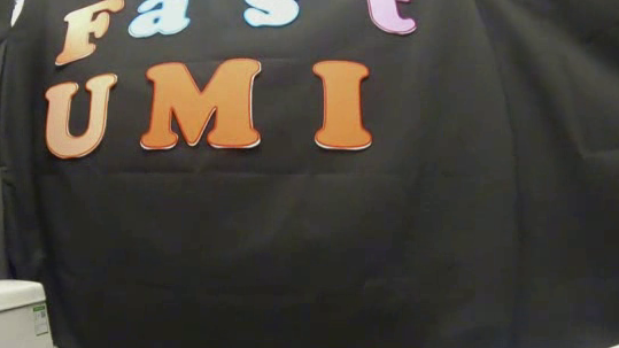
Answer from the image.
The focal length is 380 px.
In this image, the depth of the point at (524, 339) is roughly 93.4 cm.
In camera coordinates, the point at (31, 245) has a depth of 116.7 cm.
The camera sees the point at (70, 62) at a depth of 126.5 cm.
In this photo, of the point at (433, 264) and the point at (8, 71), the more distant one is the point at (8, 71).
